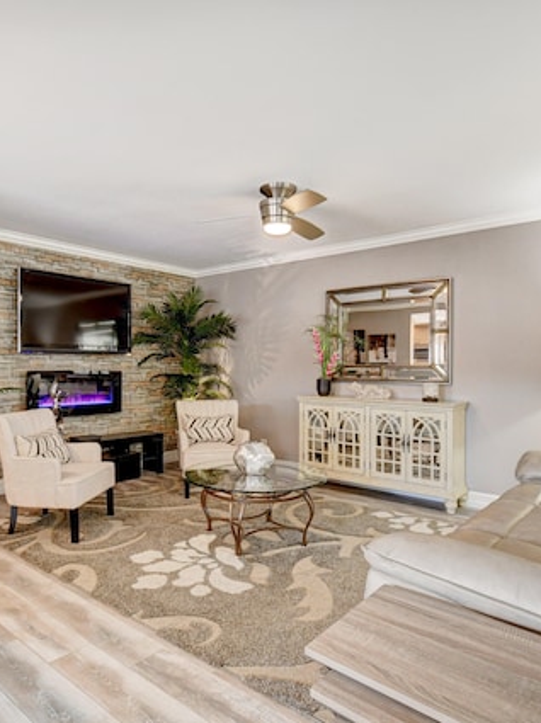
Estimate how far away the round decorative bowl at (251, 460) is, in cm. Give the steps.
Edge pixels: (233, 458), (275, 458)
Actual size ≈ 30.5 cm
Apparent size = 275 - 233 = 42 px
Focal length ≈ 490 px
Distance = focal length * actual size / apparent size = 490 * 30.5 / 42 = 355.8 cm
